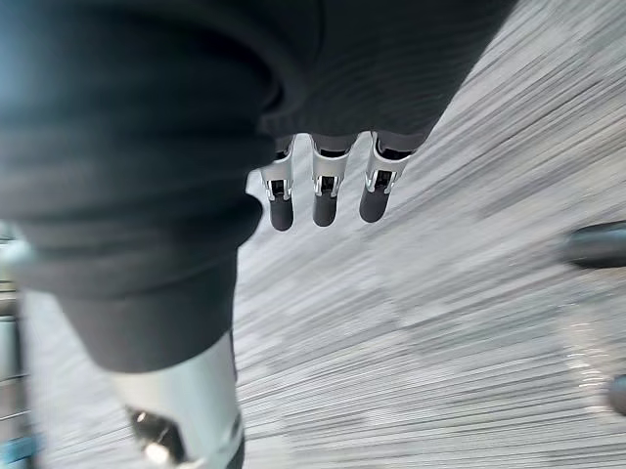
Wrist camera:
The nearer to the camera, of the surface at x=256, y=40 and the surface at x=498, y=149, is the surface at x=256, y=40.
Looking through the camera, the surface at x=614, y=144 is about 420 mm away.
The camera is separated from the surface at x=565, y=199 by 455 mm.
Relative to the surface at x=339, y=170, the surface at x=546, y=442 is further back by 305 mm.
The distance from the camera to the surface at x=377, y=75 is 66 mm.
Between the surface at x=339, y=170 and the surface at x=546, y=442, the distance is 591 mm.
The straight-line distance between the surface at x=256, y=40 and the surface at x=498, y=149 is 587 mm.
